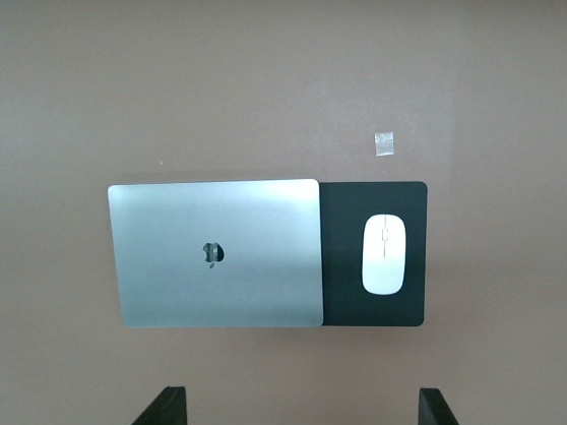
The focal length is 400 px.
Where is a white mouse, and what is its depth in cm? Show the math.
Position in the image: (384, 233)
Edge pixels: (382, 294), (385, 215)
Span in the image = √((385 − 382)² + (294 − 215)²) = 79 px
Actual span ≈ 11.3 cm
Depth = focal length × actual span ÷ span in the image = 400 × 11.3 ÷ 79 = 57.2 cm
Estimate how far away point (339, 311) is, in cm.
57.4
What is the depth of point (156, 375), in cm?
61.3
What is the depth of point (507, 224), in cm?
54.1
